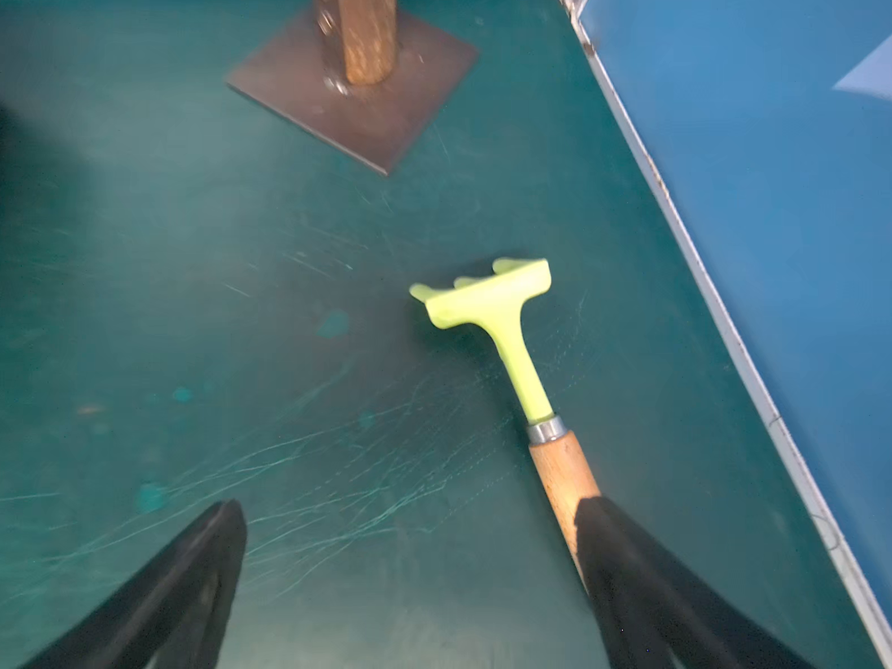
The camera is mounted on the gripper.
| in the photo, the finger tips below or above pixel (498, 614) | above |
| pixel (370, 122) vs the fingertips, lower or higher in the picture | higher |
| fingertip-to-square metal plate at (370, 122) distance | 26.6 cm |
